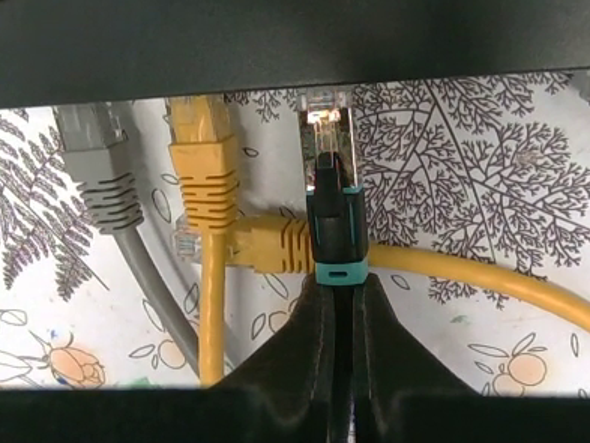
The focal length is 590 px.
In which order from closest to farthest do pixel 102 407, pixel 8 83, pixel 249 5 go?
pixel 102 407 < pixel 249 5 < pixel 8 83

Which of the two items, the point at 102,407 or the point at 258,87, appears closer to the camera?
the point at 102,407

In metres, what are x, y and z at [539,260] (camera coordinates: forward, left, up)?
(0.138, -0.059, -0.010)

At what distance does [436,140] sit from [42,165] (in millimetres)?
107

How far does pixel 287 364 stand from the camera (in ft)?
0.29

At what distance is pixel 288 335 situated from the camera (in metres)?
0.10

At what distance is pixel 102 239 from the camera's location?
17.2 cm

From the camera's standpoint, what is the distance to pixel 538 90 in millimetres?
125

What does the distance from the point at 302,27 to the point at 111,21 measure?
39 millimetres

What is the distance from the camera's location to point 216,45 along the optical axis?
0.12 metres

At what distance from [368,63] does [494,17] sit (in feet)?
0.08

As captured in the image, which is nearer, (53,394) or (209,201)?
(53,394)

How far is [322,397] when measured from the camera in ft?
0.24

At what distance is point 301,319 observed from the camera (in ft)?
0.35

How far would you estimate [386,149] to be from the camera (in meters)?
0.14

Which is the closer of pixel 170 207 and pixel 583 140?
pixel 583 140

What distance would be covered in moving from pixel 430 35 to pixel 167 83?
0.175ft

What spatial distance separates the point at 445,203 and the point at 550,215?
2.5 centimetres

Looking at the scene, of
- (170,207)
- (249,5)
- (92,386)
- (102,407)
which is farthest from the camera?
(92,386)

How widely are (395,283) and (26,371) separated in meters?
0.13

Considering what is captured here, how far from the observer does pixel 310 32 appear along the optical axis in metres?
0.11

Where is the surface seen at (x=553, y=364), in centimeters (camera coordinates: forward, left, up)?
(14.8, -6.7, -3.7)

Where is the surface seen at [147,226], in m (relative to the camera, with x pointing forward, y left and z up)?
(0.166, 0.040, -0.001)
